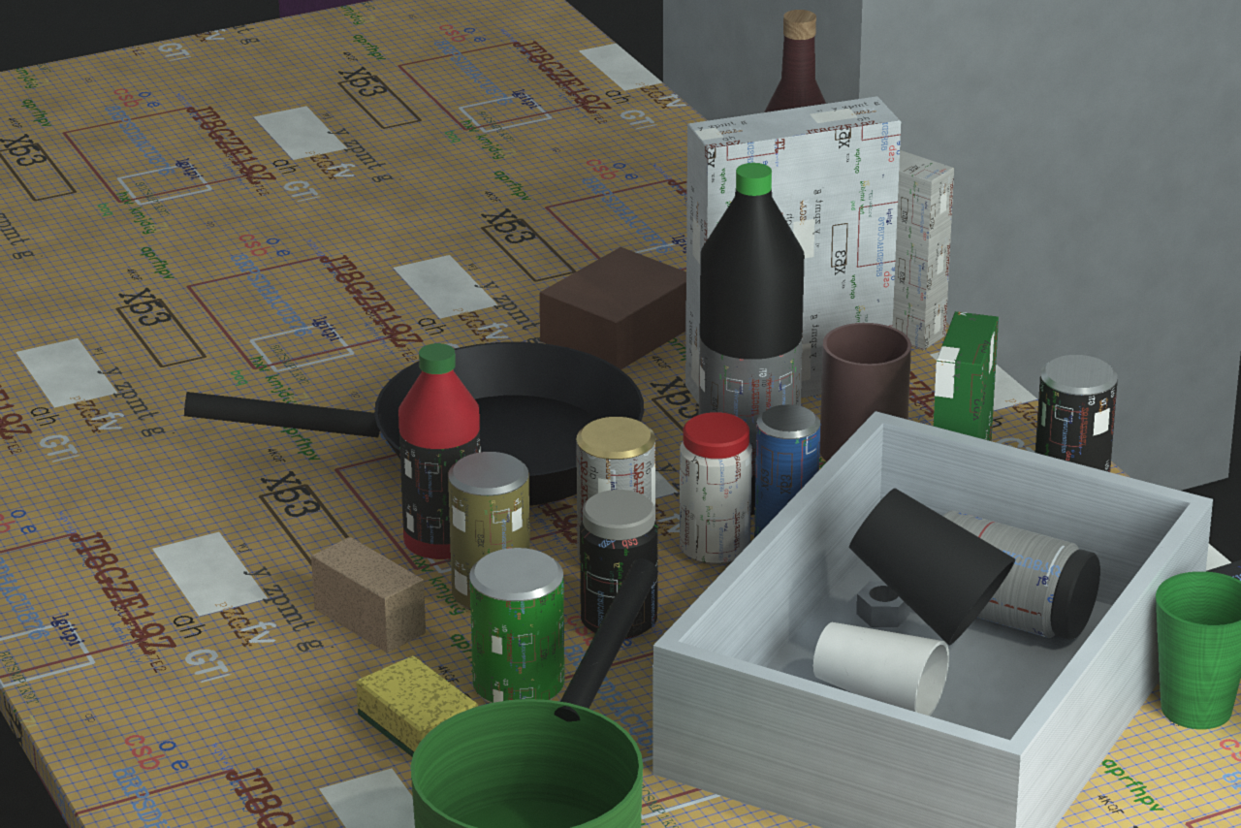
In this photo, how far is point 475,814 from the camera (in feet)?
8.712

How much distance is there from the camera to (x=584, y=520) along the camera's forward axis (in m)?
2.830

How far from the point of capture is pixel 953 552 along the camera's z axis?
2.734 metres

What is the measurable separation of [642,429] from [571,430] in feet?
0.782

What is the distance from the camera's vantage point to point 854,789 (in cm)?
261.4

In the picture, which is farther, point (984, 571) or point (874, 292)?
point (874, 292)

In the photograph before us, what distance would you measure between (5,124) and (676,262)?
30.59 inches

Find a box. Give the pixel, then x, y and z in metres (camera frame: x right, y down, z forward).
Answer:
[616,307], at (-0.004, -0.099, 3.249)

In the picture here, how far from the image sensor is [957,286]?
4.369 m

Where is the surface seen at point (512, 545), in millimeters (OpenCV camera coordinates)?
(-89, 108, 2870)

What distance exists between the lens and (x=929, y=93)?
4210 millimetres

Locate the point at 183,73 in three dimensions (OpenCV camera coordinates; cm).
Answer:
(-47.8, -37.3, 382.9)

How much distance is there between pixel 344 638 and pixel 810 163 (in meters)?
0.606

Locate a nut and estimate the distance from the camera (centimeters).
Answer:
(880, 606), 286.7 centimeters

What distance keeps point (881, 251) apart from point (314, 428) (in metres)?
0.535

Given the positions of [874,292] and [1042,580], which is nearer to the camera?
[1042,580]

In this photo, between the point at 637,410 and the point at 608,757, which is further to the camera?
the point at 637,410

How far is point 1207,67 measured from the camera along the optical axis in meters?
4.387

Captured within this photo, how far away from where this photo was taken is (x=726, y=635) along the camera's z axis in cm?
273.6
